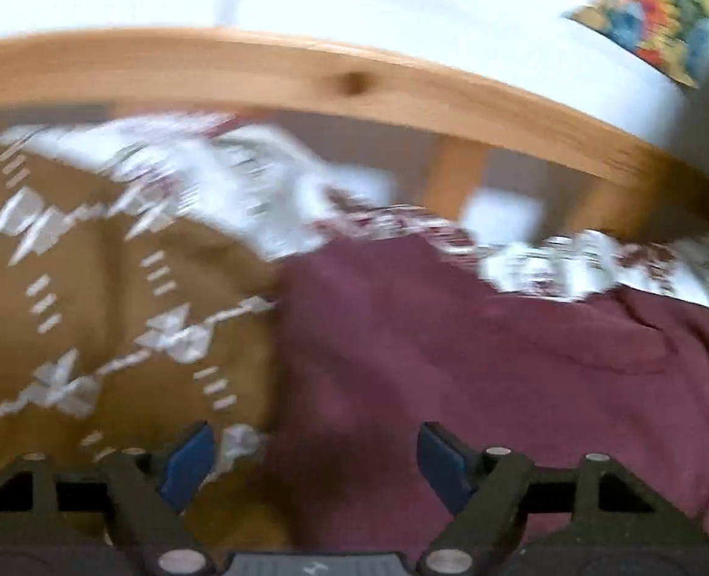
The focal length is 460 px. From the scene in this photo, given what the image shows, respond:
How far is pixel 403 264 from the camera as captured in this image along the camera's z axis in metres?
0.336

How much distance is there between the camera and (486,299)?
0.318m

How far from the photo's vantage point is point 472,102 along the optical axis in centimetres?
35.6

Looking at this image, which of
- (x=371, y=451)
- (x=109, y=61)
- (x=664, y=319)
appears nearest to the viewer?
(x=371, y=451)

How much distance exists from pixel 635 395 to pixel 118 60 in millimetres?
450

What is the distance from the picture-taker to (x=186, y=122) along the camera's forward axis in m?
0.312

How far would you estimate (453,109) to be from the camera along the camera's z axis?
1.168 feet

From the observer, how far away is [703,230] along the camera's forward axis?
19.86 inches

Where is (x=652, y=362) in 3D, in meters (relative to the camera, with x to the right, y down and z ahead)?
(0.232, 0.052, 0.296)

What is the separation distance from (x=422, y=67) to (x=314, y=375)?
25.6cm

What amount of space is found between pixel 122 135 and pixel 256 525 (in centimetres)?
27.7

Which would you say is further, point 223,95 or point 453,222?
point 453,222

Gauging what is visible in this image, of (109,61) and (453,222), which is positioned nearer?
(109,61)

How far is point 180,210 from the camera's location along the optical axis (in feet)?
0.883

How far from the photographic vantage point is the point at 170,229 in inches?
9.97

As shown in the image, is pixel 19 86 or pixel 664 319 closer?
pixel 19 86

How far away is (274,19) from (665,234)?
0.513m

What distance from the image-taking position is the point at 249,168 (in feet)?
1.083

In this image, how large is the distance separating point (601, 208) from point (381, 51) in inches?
11.52

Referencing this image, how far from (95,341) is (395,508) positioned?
16.9cm

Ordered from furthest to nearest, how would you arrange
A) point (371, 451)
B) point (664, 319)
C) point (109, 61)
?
point (664, 319), point (109, 61), point (371, 451)

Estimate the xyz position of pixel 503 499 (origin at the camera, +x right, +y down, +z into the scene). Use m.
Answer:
(0.027, 0.037, 0.072)

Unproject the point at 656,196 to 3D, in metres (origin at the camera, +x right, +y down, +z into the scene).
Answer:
(0.364, -0.115, 0.455)
